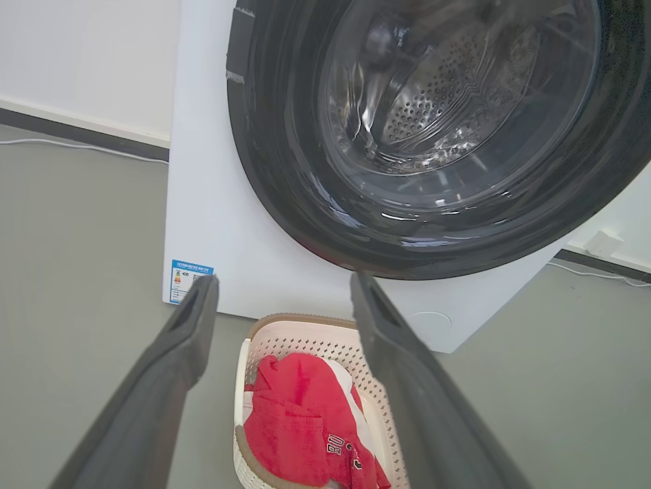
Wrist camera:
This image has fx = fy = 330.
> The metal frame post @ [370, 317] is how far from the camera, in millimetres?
not in frame
> Find the basket and give the pixel.
[297, 336]
> Guess how far the point at [459, 136] is from the lens. Answer in millimetres.
roughly 520 mm
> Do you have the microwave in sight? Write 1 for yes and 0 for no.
0
